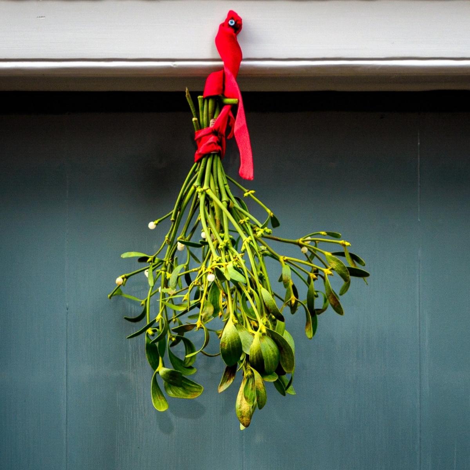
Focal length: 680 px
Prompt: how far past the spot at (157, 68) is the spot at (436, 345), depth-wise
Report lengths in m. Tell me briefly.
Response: The spot at (436, 345) sits 0.115 m further back.

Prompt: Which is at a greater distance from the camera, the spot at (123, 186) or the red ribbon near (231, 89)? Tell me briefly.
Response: Probably the spot at (123, 186).

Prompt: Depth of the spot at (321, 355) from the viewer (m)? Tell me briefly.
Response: Looks like 0.841 m.

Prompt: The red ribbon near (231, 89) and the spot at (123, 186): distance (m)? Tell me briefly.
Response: Somewhere around 0.216 m.

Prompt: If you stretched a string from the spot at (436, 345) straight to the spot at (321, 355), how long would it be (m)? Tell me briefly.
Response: I get 0.144 m.

